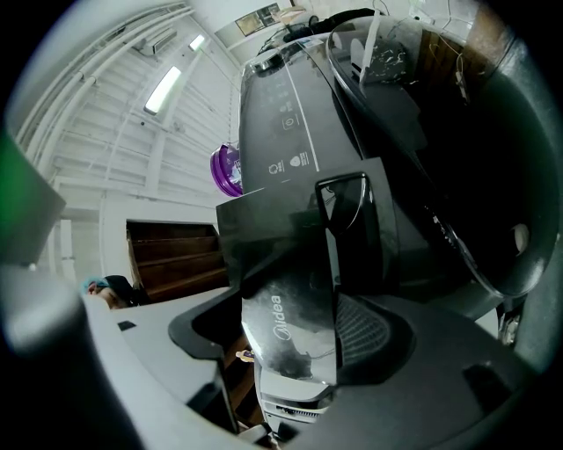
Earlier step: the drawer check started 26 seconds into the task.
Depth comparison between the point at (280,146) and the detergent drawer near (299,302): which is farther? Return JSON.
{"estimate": "point at (280,146)"}
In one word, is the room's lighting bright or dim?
Bright
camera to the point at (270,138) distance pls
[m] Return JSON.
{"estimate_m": 0.14}
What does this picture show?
A sideways wide-angle view of a black gripper at a dark Midea appliance that looks like a washing machine, in a white-walled room with ceiling lights.
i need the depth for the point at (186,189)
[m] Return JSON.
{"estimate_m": 1.72}
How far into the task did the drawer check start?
26 seconds
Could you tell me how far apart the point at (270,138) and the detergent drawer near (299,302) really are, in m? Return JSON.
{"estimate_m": 0.16}
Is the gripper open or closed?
Open
